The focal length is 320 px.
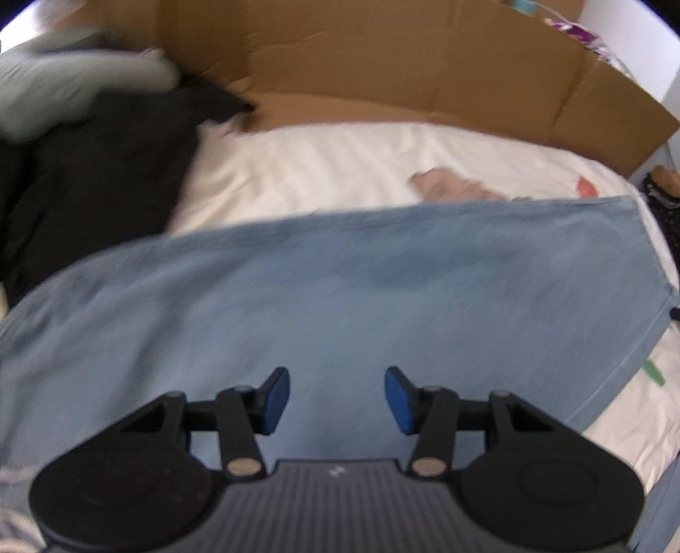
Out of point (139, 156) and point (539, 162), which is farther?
point (539, 162)

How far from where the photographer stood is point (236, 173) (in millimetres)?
264

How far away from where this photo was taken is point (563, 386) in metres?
0.213

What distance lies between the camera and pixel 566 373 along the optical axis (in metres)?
0.218

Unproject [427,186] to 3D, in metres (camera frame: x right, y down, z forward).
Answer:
(0.084, -0.099, 0.286)

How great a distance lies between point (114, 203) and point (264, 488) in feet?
0.811

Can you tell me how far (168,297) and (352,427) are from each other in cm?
15.3

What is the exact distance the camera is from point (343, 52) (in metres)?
0.372

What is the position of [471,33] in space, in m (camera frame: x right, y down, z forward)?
(0.185, -0.363, 0.305)

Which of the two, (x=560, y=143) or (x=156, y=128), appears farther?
(x=560, y=143)

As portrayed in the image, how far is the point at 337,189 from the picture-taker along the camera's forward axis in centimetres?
27.4

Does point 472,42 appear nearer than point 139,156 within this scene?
No

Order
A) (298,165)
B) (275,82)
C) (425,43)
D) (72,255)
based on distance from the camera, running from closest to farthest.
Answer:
1. (72,255)
2. (298,165)
3. (425,43)
4. (275,82)

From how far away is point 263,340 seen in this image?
0.669ft

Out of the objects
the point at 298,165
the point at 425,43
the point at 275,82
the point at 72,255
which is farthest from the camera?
the point at 275,82

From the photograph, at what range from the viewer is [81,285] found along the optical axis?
0.592 feet

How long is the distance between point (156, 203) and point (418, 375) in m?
0.238

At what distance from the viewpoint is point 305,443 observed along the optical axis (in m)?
0.178

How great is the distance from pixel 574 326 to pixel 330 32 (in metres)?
0.483

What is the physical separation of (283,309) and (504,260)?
0.646 feet

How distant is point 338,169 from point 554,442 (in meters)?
0.281

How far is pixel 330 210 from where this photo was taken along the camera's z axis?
258mm

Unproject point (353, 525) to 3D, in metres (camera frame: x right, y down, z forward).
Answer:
(0.002, 0.041, 0.043)
